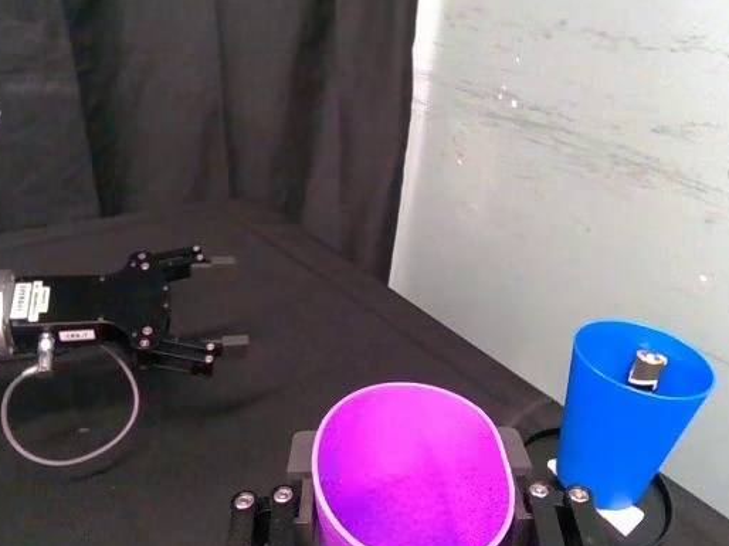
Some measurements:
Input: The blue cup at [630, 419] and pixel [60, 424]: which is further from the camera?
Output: pixel [60, 424]
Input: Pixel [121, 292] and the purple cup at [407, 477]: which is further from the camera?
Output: pixel [121, 292]
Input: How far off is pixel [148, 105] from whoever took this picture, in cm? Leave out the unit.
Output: 76
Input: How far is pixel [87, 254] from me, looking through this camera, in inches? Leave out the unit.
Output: 27
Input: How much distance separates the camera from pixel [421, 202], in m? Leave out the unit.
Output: 1.02
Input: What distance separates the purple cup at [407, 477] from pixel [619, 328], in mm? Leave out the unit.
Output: 175
